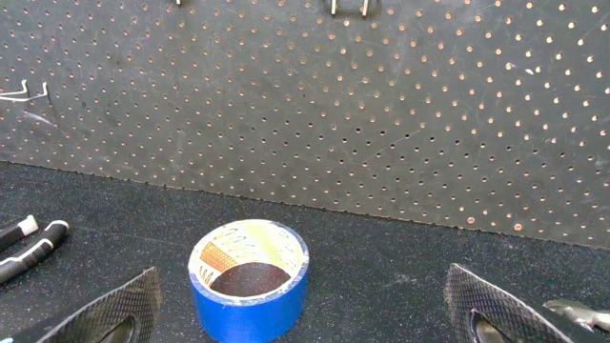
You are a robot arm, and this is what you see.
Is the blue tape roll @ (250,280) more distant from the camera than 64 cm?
No.
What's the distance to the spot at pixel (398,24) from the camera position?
Roughly 27.5 cm.
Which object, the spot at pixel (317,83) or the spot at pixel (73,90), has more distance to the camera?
The spot at pixel (73,90).
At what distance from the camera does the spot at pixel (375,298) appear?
Roughly 26.9 cm.
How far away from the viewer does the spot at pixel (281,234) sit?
Roughly 27.0 cm.
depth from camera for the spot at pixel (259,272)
Roughly 28.7 cm.
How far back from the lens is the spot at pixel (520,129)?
Roughly 29.9 cm.
